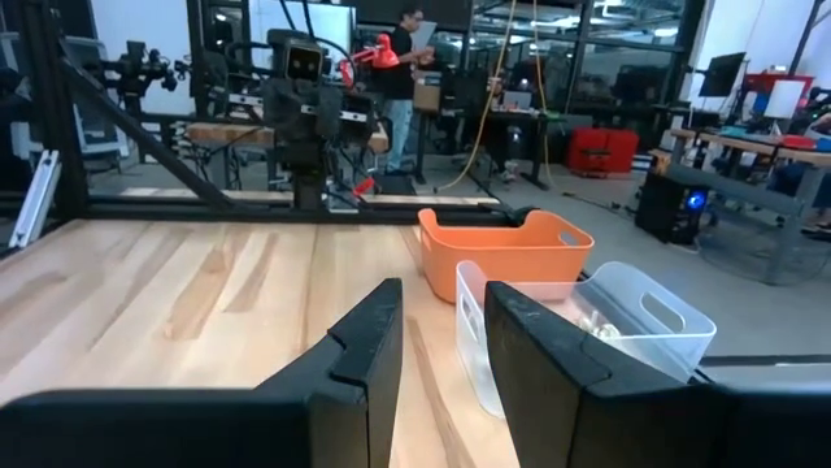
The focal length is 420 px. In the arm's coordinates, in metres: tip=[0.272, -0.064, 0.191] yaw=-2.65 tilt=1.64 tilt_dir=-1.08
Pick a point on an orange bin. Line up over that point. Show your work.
Orange bin: pixel (535, 252)
Going straight down, the gripper lands: below the image
Offset right in the image ~ 0.140 m
Offset up in the image ~ 0.356 m
Image right, in the arm's axes = (cos(yaw), sin(yaw)) = (cos(-2.65), sin(-2.65)) = (-0.882, -0.472)
Image up, in the arm's axes = (-sin(yaw), cos(yaw)) = (0.472, -0.882)
Move = offset right * image right + offset up * image up = 0.140 * (-0.882, -0.472) + 0.356 * (0.472, -0.882) = (0.045, -0.380) m
New position = tip + move = (0.272, -0.064) + (0.045, -0.380) = (0.317, -0.444) m
Distance to move = sqrt(0.045**2 + (-0.380)**2) = 0.383 m
Lined up to begin with (within 0.02 m)? 0.383 >= 0.02, so no
